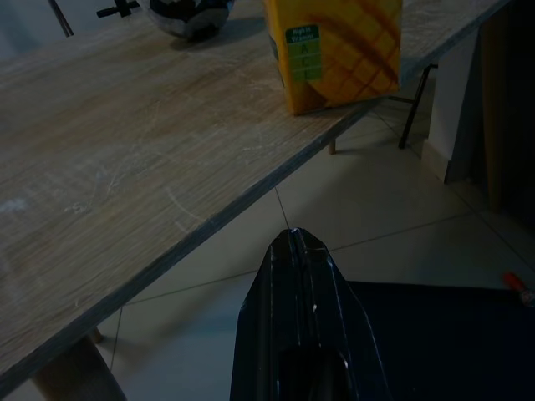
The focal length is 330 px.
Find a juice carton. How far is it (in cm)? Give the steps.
Position in the image: (335, 46)
Edges: (276, 57), (399, 57)
Size in pixels = 399 - 276 = 123 px
Actual size: about 7.3 cm
Distance = focal length * actual size / size in pixels = 330 * 7.3 / 123 = 19.6 cm
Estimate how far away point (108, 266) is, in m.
0.143
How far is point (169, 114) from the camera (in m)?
0.258
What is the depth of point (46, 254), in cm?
15.7
